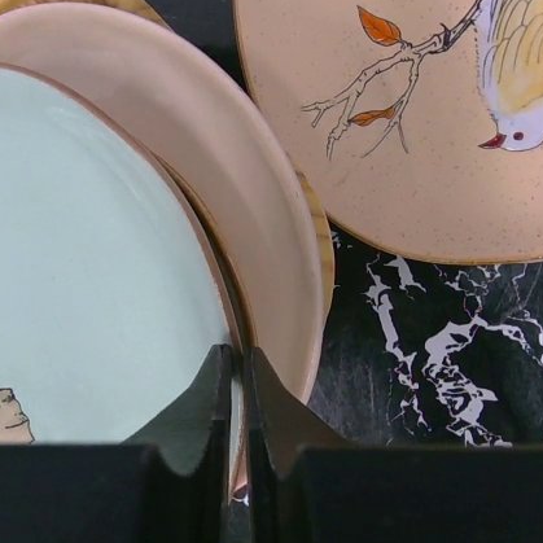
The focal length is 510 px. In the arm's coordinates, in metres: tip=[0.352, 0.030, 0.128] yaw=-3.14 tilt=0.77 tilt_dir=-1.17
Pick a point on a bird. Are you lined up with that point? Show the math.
Bird: at (530, 22)
Spot straight below the gripper: (269, 332)
Gap right in the image ~ 0.082 m
Gap up in the image ~ 0.111 m
Image right, in the arm's axes = (cos(yaw), sin(yaw)) = (cos(-3.14), sin(-3.14)) = (-1.000, -0.002)
Image up, in the arm's axes = (-sin(yaw), cos(yaw)) = (0.002, -1.000)
Move = gap right * image right + gap up * image up = 0.082 * (-1.000, -0.002) + 0.111 * (0.002, -1.000) = (-0.082, -0.111) m
Target = tip + move = (0.352, 0.030) + (-0.082, -0.111) = (0.270, -0.081) m
Length of the move = sqrt((-0.082)**2 + (-0.111)**2) = 0.138 m
Lined up (within 0.02 m)? 0.138 >= 0.02, so no
